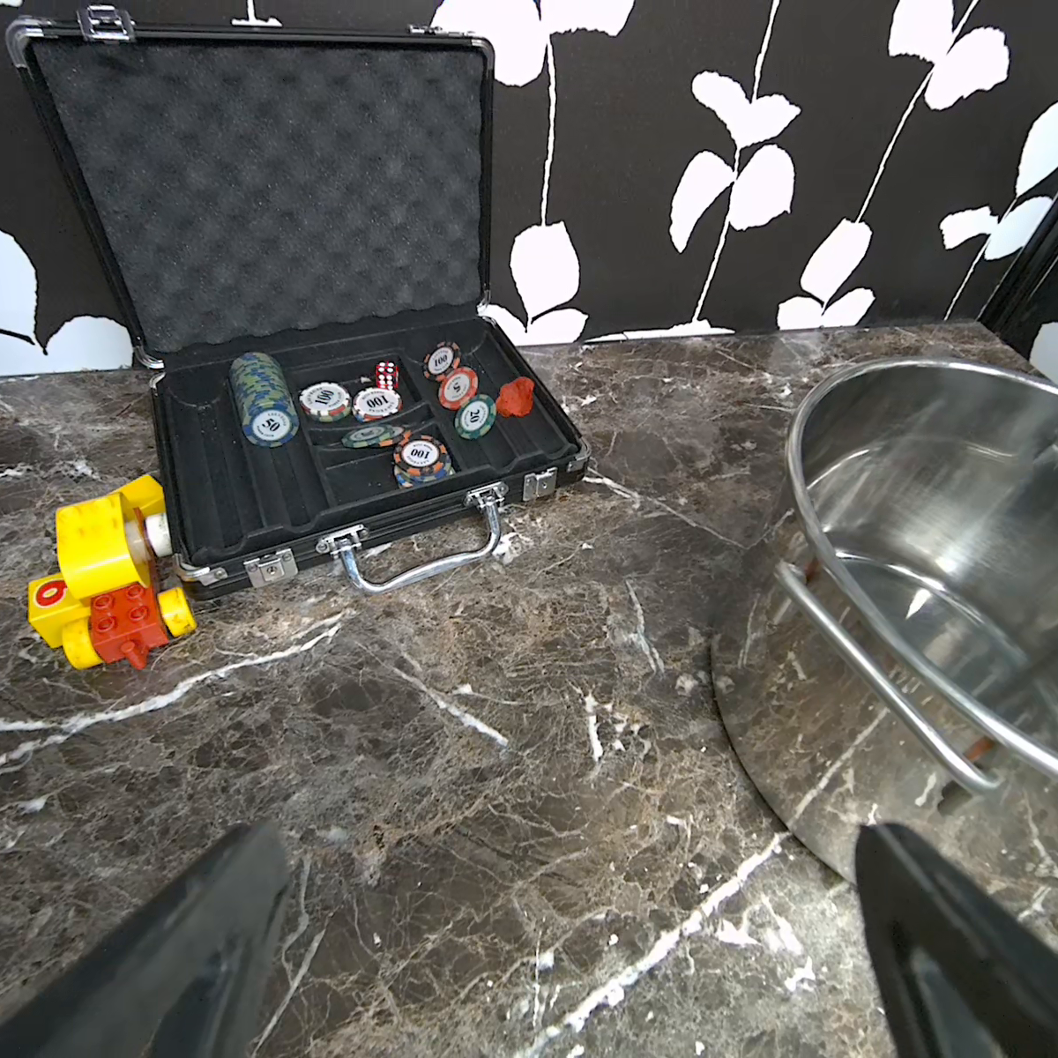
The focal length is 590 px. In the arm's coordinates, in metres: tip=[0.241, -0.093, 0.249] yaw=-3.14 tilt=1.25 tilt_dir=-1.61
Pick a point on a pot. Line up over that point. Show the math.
Pot: at (786, 732)
Spot straight below the gripper: (501, 1035)
Gap right in the picture ≈ 0.131 m
Gap up in the picture ≈ 0.106 m
Picture right, in the arm's axes = (cos(yaw), sin(yaw)) = (cos(-3.14), sin(-3.14)) = (-1.000, -0.002)
Picture up, in the arm's axes = (-sin(yaw), cos(yaw)) = (0.002, -1.000)
Move = gap right × picture right + gap up × picture up = 0.131 × (-1.000, -0.002) + 0.106 × (0.002, -1.000) = (-0.131, -0.106) m
Goal = tip + move = (0.241, -0.093) + (-0.131, -0.106) = (0.110, -0.199) m
Length of the move = √((-0.131)² + (-0.106)²) = 0.169 m
Lined up already (within 0.02 m)? 0.169 ≥ 0.02, so no
